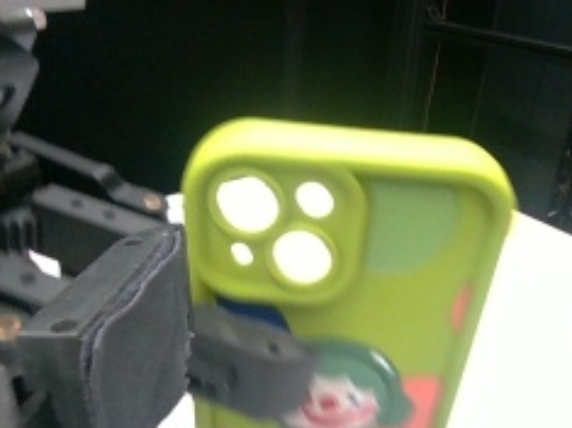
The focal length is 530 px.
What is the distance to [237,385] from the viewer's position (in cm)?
12.7

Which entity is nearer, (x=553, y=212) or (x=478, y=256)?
(x=478, y=256)

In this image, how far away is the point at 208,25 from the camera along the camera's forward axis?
916mm

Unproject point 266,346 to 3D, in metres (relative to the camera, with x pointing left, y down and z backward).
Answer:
(0.004, 0.031, -0.123)

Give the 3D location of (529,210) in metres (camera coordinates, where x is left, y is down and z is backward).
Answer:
(-0.764, -0.012, -1.587)

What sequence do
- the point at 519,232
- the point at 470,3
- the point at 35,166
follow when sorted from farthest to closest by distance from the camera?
the point at 470,3
the point at 519,232
the point at 35,166

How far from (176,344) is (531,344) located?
33.6cm

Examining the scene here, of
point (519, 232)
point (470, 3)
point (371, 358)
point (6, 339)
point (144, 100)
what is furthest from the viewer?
point (470, 3)

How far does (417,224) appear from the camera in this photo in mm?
118

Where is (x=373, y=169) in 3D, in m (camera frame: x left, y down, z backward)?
(-0.019, -0.010, -0.112)

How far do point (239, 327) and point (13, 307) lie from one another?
0.050 m

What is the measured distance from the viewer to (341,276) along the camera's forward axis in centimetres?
12.3

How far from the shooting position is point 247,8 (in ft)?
3.150

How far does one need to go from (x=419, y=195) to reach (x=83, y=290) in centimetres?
7.3

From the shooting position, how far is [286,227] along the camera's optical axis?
119mm

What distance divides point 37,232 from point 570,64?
1.188m

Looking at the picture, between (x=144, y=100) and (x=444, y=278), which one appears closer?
(x=444, y=278)

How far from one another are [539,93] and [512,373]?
1.352m

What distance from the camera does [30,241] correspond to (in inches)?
6.45

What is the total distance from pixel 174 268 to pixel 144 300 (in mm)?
10

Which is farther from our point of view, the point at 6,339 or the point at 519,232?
the point at 519,232

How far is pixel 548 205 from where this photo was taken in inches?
61.38

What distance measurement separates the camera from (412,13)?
1.259 m
